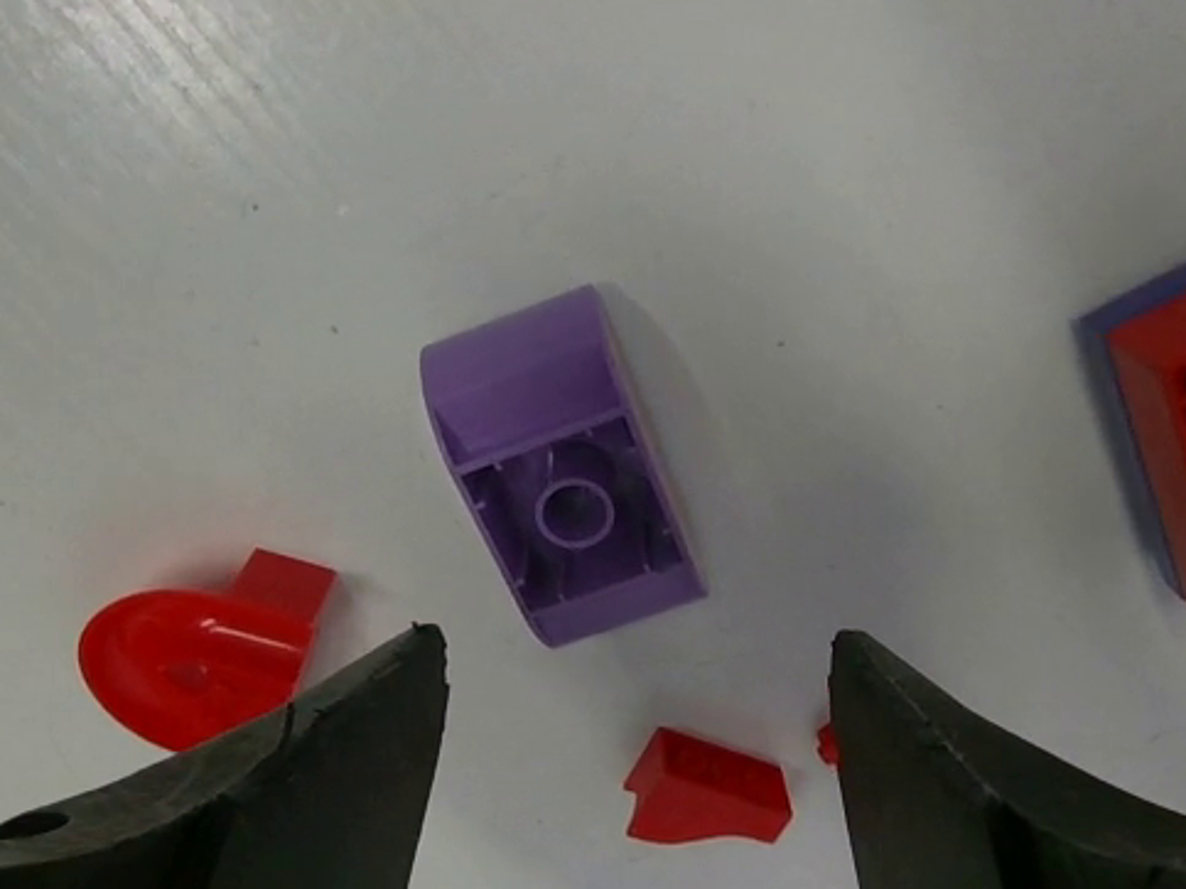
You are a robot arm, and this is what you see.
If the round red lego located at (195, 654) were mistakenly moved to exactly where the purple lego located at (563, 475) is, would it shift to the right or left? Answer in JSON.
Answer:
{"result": "right"}
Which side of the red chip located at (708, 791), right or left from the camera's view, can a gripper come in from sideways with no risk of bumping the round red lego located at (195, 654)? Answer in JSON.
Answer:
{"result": "right"}
